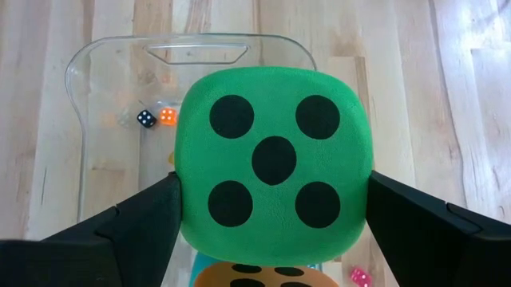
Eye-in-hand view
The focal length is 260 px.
Q: in this photo, which way does the orange die at 168,114 have to slide to end up at the green die at 274,148: right or left?
(a) left
(b) right
A: b
Q: do the fingertips overshoot the orange die at 168,114 when the gripper goes 3.7 inches forward?
(a) No
(b) Yes
A: a
Q: Does moving the orange die at 168,114 to where the green die at 274,148 is mean moving it farther from the camera or closer to the camera?
(a) farther
(b) closer
A: b
